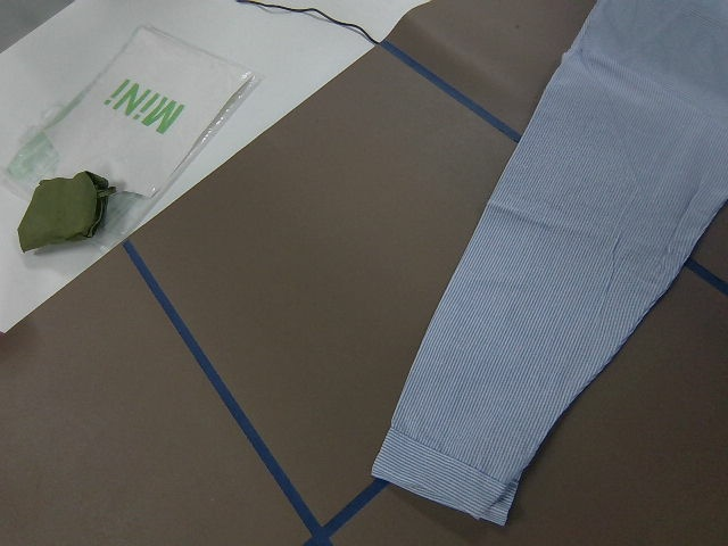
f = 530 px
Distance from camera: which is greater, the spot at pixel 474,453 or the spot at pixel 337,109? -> the spot at pixel 337,109
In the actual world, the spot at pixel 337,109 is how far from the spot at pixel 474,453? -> approximately 41.9 cm
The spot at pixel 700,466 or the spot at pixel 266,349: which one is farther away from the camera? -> the spot at pixel 266,349
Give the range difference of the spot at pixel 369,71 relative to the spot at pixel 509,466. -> approximately 22.2 cm
